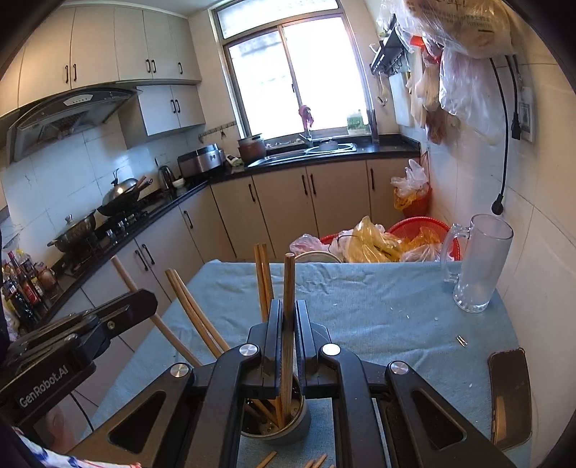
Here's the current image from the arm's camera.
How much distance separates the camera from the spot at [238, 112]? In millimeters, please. 1715 millimeters.
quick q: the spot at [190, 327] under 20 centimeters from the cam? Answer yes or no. No.
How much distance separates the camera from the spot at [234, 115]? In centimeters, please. 169 centimeters.
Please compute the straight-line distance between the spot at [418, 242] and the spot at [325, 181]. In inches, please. 29 inches.
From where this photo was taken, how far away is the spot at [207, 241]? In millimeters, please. 1516 millimeters.
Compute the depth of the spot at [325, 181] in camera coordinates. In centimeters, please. 129 centimeters.
